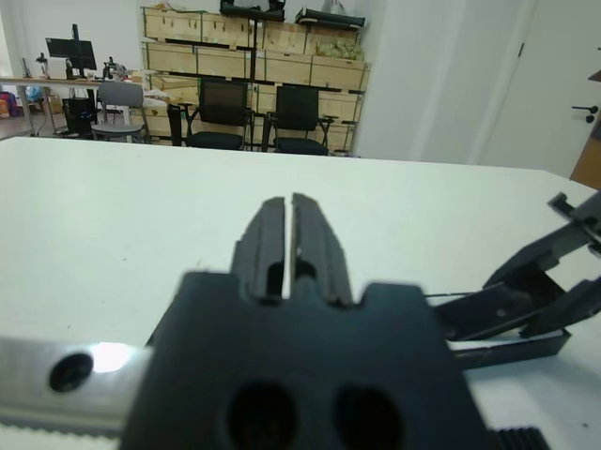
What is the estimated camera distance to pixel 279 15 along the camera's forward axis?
2.46m

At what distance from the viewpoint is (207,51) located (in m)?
2.54

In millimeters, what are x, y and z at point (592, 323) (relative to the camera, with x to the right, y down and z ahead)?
(270, 86, 232)

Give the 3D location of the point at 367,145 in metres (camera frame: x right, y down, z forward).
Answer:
(0.818, -0.822, 2.798)

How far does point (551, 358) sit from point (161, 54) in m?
3.21

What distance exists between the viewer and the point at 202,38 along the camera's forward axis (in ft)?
8.30

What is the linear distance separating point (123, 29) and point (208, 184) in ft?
11.67

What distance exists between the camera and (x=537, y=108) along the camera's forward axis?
212.1 cm

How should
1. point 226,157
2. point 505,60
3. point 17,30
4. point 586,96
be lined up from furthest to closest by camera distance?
point 17,30, point 505,60, point 586,96, point 226,157

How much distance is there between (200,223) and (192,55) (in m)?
2.83

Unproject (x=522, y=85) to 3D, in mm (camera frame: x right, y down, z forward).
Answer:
(1970, -1181, 2259)

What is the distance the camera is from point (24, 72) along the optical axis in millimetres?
3027

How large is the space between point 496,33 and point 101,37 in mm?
3870

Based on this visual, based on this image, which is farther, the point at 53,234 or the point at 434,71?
the point at 434,71

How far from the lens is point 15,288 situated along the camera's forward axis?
0.22 metres

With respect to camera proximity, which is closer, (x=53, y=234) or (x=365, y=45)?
(x=53, y=234)

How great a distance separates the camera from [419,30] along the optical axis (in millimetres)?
2365

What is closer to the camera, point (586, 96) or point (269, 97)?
point (586, 96)

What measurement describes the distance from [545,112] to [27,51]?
16.666 ft

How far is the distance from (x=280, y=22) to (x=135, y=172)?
270.4 centimetres

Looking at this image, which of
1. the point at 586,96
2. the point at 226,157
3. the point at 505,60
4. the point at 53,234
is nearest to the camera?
the point at 53,234

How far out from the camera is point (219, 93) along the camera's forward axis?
242.1 cm

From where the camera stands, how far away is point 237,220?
1.180ft
